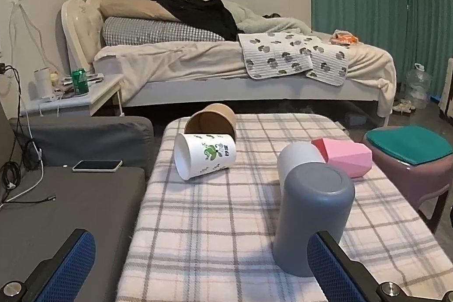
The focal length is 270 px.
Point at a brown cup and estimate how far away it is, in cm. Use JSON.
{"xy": [216, 119], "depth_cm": 45.1}
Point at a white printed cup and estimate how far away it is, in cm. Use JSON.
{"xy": [199, 154], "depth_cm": 38.3}
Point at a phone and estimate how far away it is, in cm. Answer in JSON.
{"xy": [87, 164], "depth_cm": 86.0}
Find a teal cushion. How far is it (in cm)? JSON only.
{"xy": [412, 144], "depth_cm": 55.7}
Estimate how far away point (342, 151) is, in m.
0.36
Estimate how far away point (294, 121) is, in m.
0.60
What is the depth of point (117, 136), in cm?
84.5
